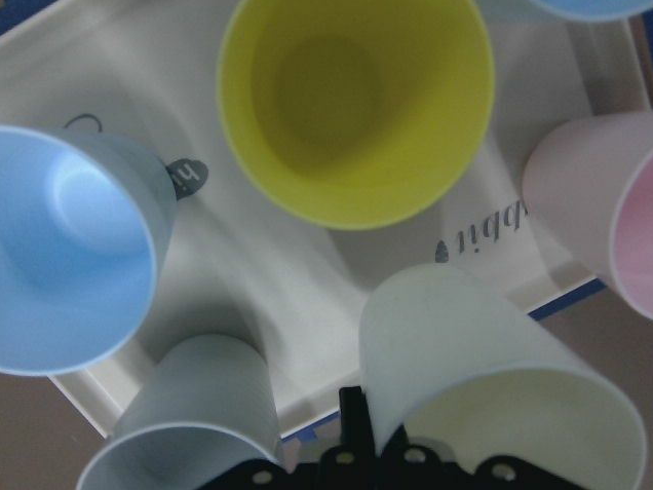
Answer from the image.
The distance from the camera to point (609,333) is 265 mm.
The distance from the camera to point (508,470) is 104 mm.
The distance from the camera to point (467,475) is 110 mm.
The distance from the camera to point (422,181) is 148 mm.
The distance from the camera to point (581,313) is 258 mm.
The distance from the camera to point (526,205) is 223 mm.
